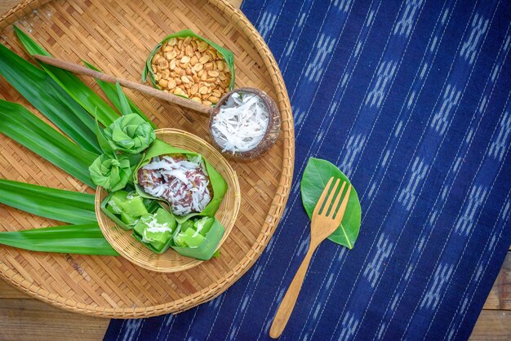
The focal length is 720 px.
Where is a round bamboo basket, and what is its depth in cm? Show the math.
Location: (173, 256)
Edge pixels: (126, 258), (224, 158)
Size in pixels = sqrt((224 - 126)**2 + (258 - 158)**2) = 140 px
Physical size ~ 14.5 cm
Depth = focal length * physical size / size in pixels = 720 * 14.5 / 140 = 74.6 cm
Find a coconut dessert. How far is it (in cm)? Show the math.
Location: (177, 182)
Edge pixels: (143, 166), (211, 197)
Size in pixels = sqrt((211 - 143)**2 + (197 - 166)**2) = 75 px
Physical size ~ 7.6 cm
Depth = focal length * physical size / size in pixels = 720 * 7.6 / 75 = 73.0 cm
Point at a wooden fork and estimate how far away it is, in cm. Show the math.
Location: (317, 236)
Edge pixels: (273, 338), (344, 181)
Size in pixels = sqrt((344 - 273)**2 + (338 - 181)**2) = 172 px
Physical size ~ 20.1 cm
Depth = focal length * physical size / size in pixels = 720 * 20.1 / 172 = 84.1 cm
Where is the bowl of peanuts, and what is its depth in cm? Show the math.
Location: (191, 68)
Edge pixels: (148, 57), (233, 78)
Size in pixels = sqrt((233 - 148)**2 + (78 - 57)**2) = 88 px
Physical size ~ 9.5 cm
Depth = focal length * physical size / size in pixels = 720 * 9.5 / 88 = 77.7 cm
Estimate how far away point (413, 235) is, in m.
0.874
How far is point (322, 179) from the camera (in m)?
0.854
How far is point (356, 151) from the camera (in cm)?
87.8
